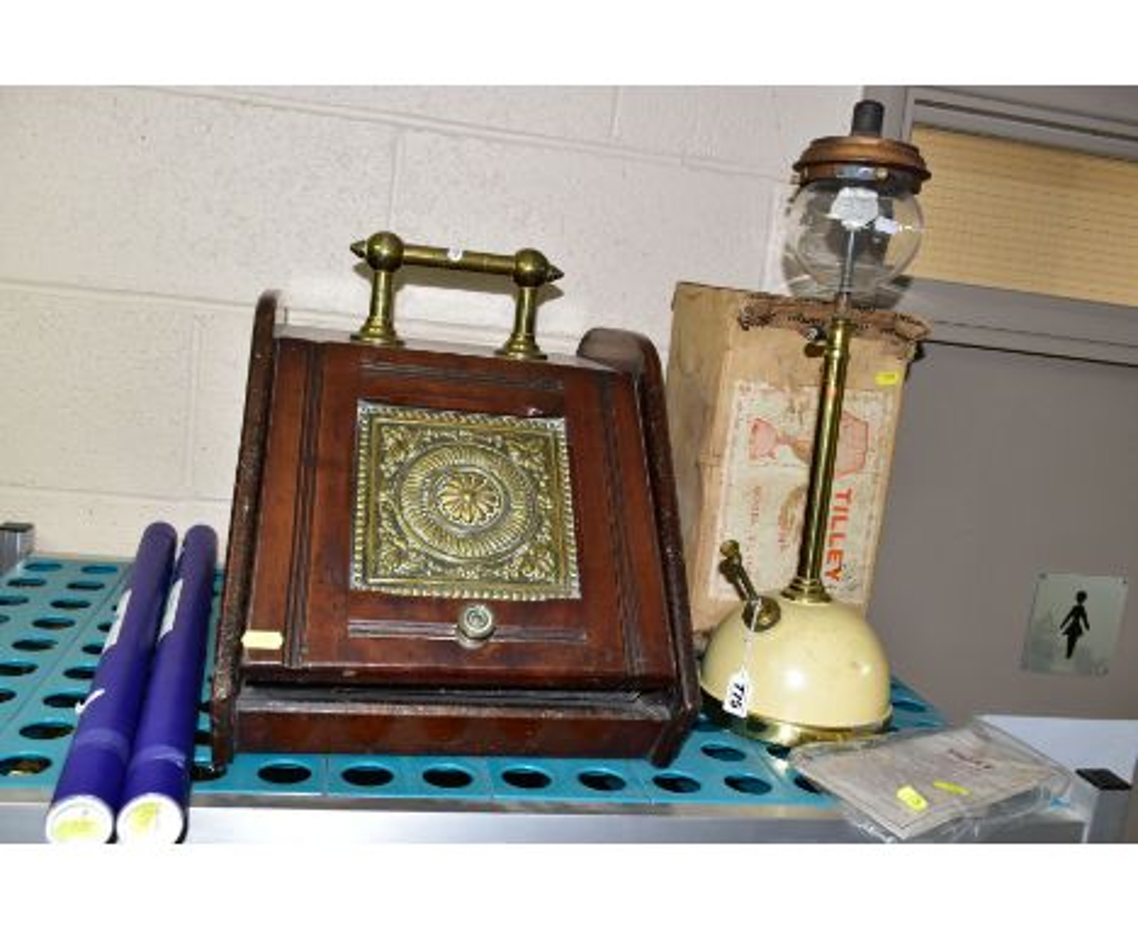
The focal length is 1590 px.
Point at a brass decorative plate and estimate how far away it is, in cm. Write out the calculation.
Pixel: (463, 507)
Edge pixels: (356, 475), (575, 538)
Span in pixels = sqrt((575 - 356)^2 + (538 - 475)^2) = 228 px
True span: about 18.1 cm
Depth = focal length * true span / span in pixels = 1590 * 18.1 / 228 = 126.2 cm
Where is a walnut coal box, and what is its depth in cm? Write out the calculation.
Pixel: (451, 553)
Edge pixels: (232, 519), (684, 587)
Span in pixels = sqrt((684 - 232)^2 + (587 - 519)^2) = 457 px
True span: about 35.5 cm
Depth = focal length * true span / span in pixels = 1590 * 35.5 / 457 = 123.5 cm
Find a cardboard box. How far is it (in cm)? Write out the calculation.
Pixel: (774, 436)
Edge pixels: (772, 589), (781, 297)
Span in pixels = sqrt((781 - 772)^2 + (589 - 297)^2) = 292 px
True span: about 27.6 cm
Depth = focal length * true span / span in pixels = 1590 * 27.6 / 292 = 150.3 cm
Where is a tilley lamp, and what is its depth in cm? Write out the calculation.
Pixel: (803, 626)
Edge pixels: (784, 742), (871, 100)
Span in pixels = sqrt((871 - 784)^2 + (742 - 100)^2) = 648 px
True span: about 54.1 cm
Depth = focal length * true span / span in pixels = 1590 * 54.1 / 648 = 132.7 cm
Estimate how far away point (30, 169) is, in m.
1.55
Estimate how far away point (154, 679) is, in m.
1.21
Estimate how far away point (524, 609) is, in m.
1.23
